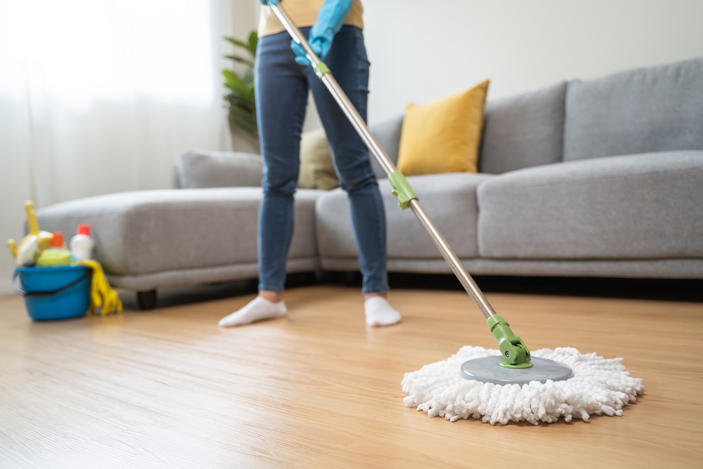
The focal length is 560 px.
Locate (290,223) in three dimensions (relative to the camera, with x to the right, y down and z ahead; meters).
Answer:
(-0.17, -0.03, 1.58)

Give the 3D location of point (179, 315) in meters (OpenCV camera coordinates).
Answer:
(-0.55, 0.26, 1.78)

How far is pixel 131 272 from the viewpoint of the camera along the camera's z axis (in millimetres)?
1880

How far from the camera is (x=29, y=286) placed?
1.79 meters

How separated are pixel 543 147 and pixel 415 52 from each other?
1146mm

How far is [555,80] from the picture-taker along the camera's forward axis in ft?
8.79

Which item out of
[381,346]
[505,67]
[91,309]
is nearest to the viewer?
[381,346]

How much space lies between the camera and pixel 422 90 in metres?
3.16

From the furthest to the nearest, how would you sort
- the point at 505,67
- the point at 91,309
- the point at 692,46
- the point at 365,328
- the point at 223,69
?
the point at 223,69
the point at 505,67
the point at 692,46
the point at 91,309
the point at 365,328

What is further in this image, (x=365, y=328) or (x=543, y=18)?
(x=543, y=18)

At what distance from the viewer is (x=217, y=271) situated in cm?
207

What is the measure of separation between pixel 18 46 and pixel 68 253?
143cm

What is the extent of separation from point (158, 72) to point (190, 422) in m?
2.90

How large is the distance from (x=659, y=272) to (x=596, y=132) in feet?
2.57

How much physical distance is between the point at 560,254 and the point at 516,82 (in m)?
1.35

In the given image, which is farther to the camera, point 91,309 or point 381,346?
point 91,309

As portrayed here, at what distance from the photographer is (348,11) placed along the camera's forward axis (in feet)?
4.42

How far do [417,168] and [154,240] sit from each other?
1198 millimetres

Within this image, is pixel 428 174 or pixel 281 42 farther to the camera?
pixel 428 174

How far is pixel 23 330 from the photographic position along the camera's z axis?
167 centimetres

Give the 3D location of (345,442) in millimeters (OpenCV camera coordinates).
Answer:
(-8, 249, 669)

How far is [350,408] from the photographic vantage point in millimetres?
795

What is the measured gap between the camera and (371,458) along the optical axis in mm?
618
